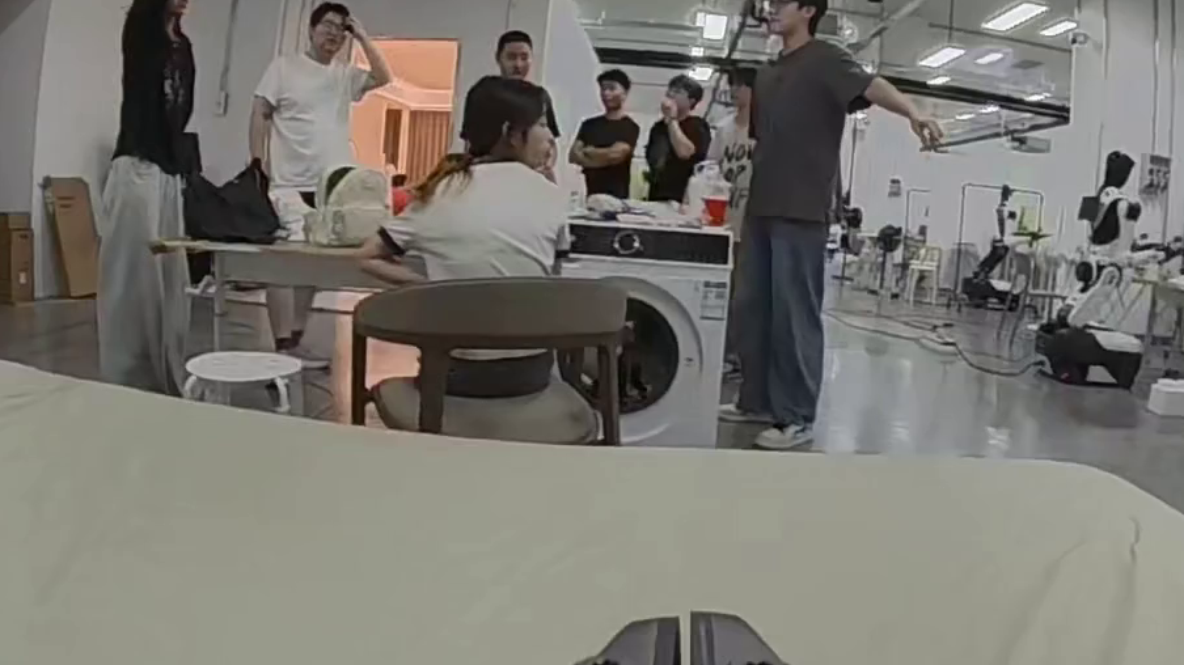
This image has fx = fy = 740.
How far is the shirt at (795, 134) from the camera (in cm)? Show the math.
Actual size ≈ 74.4 cm
Endpoints: (770, 219), (824, 40)
Size in pixels = sqrt((824 - 770)^2 + (219 - 40)^2) = 187 px
Distance = focal length * actual size / size in pixels = 740 * 74.4 / 187 = 294.4 cm
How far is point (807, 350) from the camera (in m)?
2.85
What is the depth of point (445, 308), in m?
1.32
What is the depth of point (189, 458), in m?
0.76
